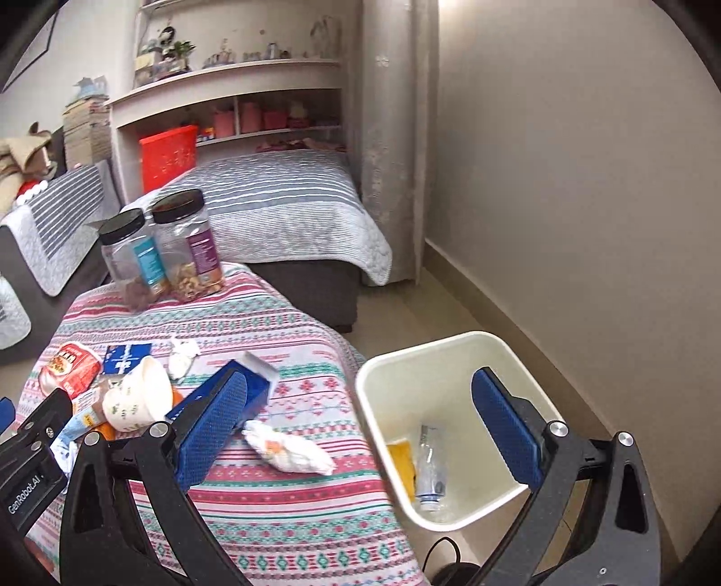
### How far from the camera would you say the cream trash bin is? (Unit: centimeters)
~38.1 cm

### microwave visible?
No

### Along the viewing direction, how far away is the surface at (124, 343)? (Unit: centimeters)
~30.8 cm

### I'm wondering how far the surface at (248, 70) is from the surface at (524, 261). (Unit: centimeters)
~105.1 cm

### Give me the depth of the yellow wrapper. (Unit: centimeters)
~43.4 cm

